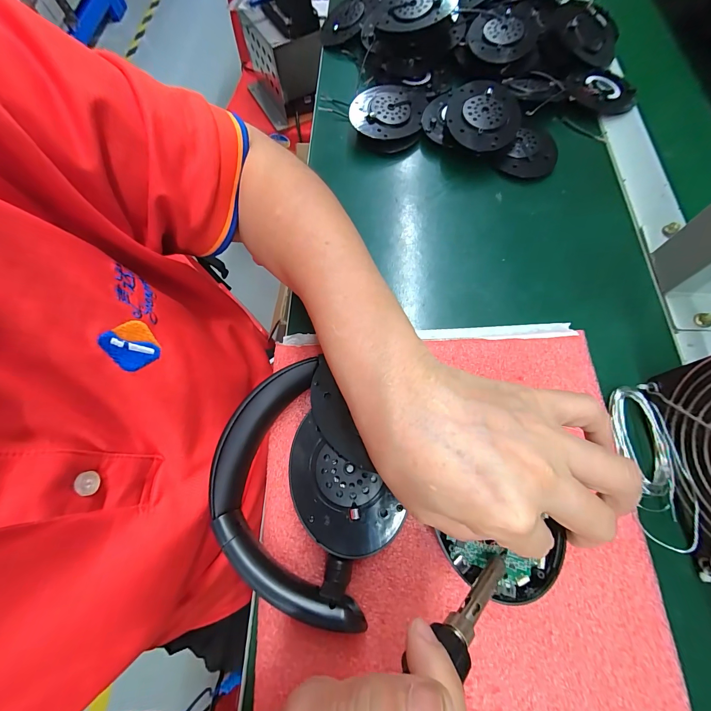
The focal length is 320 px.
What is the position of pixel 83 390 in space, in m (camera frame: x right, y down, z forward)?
(-0.133, 0.017, 0.158)

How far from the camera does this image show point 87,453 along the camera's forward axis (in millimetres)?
161

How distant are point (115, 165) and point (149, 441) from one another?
151 mm

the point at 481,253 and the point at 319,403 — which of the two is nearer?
the point at 319,403

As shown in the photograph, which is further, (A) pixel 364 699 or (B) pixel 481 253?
(B) pixel 481 253

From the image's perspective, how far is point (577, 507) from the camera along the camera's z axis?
0.442 feet

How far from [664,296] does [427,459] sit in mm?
261

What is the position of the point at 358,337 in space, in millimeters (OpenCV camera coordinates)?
(2, -9, 158)

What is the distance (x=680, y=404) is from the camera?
204 millimetres

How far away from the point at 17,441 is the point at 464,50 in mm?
502

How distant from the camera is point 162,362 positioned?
19.3cm

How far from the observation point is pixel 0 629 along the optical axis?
0.140m

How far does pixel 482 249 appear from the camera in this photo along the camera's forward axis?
0.285 m

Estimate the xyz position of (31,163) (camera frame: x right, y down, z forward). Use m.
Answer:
(-0.137, -0.081, 0.137)

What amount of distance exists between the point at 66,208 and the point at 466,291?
0.855ft

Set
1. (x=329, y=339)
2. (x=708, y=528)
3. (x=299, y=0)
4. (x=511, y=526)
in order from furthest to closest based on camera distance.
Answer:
(x=299, y=0) → (x=708, y=528) → (x=329, y=339) → (x=511, y=526)

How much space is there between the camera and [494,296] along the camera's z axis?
269 millimetres

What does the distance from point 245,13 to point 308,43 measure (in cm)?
16.2

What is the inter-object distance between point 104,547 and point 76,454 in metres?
0.060

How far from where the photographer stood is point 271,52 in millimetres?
629

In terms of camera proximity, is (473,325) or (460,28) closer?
(473,325)

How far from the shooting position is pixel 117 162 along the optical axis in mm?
164

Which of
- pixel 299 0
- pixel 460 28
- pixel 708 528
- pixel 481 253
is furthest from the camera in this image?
pixel 299 0
